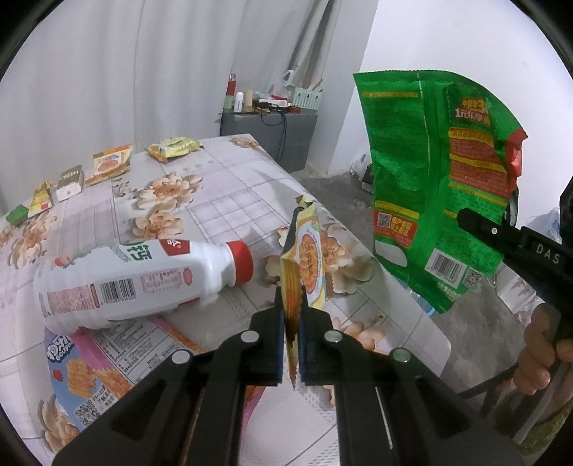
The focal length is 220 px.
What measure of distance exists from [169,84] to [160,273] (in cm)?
89.2

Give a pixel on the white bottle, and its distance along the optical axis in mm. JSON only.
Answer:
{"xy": [143, 272], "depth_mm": 121}

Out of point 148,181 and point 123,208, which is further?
point 148,181

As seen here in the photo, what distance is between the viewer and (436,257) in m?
0.159

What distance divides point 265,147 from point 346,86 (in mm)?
631

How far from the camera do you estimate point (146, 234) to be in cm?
21.3

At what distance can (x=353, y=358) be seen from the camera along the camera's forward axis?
0.064m

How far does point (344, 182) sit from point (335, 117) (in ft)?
1.446

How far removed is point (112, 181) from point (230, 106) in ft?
2.712

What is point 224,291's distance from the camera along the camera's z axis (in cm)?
18.7

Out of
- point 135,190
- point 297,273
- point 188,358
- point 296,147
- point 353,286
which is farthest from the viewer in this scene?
point 296,147

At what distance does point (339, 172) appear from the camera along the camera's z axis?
148.0 centimetres

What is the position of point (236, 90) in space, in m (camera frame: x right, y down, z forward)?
(-0.266, -0.813, 0.966)

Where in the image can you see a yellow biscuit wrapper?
(304, 261)

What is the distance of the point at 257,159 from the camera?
1.245ft

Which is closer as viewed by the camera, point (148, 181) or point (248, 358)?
point (248, 358)

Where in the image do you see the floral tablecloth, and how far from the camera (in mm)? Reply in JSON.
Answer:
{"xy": [229, 200], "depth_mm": 280}

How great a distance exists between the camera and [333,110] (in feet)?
3.779

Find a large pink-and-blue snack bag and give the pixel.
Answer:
[96,369]

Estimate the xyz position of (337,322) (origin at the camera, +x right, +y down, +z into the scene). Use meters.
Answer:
(0.045, 0.072, 0.183)

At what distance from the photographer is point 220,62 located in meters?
0.688
